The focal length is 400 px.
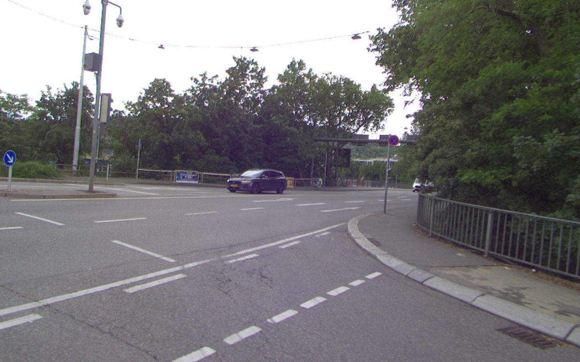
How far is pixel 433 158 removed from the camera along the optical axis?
10681 millimetres

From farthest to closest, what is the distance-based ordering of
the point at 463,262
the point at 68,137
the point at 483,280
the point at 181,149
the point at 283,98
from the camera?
the point at 283,98 > the point at 181,149 > the point at 68,137 > the point at 463,262 > the point at 483,280

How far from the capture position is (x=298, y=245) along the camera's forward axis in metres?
8.40

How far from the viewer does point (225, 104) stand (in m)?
37.7

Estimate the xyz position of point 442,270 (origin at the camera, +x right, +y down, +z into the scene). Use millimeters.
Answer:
(2557, 1442, 7087)

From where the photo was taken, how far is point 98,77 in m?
12.4

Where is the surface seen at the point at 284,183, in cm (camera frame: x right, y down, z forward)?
(-40, 18, 2563)

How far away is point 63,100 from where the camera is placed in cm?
3142

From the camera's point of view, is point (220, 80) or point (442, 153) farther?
point (220, 80)

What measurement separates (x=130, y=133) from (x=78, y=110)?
21.7 feet

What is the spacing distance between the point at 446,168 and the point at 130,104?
34.4 meters

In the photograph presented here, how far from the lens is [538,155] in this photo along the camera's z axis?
924cm

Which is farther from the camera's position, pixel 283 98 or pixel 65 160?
pixel 283 98

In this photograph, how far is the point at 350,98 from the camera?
157ft

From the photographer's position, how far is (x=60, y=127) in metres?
30.4

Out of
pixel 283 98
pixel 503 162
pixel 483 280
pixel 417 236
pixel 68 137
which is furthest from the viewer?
pixel 283 98

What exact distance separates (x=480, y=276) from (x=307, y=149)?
37809 mm

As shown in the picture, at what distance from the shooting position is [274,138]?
2017 inches

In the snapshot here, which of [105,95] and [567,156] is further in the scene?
[105,95]

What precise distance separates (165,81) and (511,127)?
29044 mm

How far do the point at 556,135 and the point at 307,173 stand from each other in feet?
137

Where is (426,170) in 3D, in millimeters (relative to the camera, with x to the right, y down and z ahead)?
(3619, -276, 11150)

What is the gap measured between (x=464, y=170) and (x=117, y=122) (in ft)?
108
